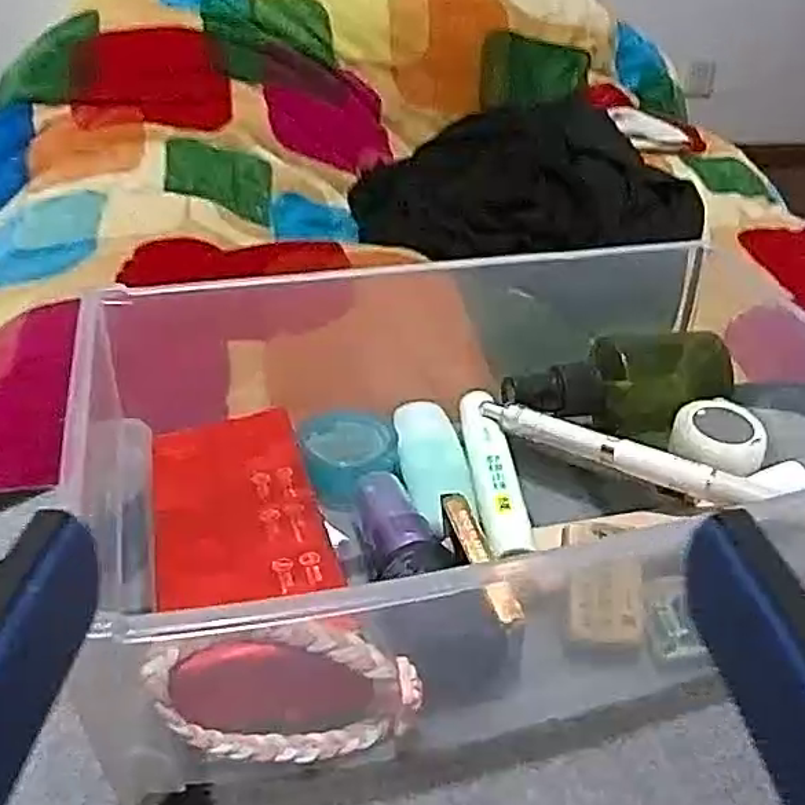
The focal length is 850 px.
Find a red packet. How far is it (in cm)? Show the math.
Location: (229, 489)
Edges: (154, 518), (316, 498)
Span in pixels = √((316 - 154)² + (518 - 498)²) = 163 px
Physical span ≈ 5.4 cm
Depth = focal length · physical span / span in pixels = 850 · 5.4 / 163 = 28.2 cm
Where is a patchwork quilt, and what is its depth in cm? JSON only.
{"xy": [190, 128], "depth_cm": 76.1}
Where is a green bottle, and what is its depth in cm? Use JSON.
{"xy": [635, 383], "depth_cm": 32.3}
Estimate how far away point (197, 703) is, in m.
0.171
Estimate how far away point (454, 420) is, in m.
0.346
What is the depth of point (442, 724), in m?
0.201
